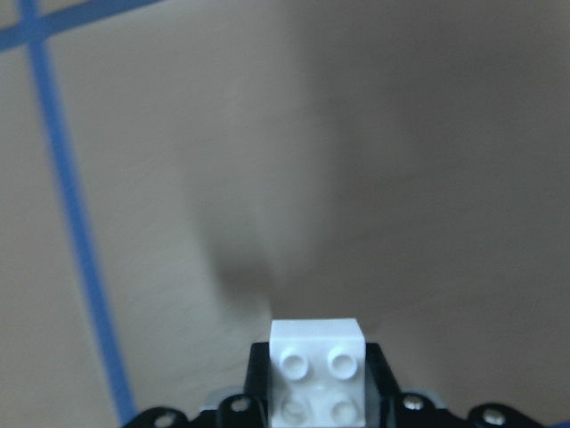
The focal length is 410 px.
Input: How far back from the lens is the spot at pixel column 272, row 73 in centimetres?
Output: 19.5 centimeters
Input: How far back from the lens is the spot at pixel column 17, row 94 in centimetres?
Output: 20.2 centimeters
Input: How far back from the lens is the spot at pixel column 12, row 24 in centimetres?
Output: 20.1 centimeters
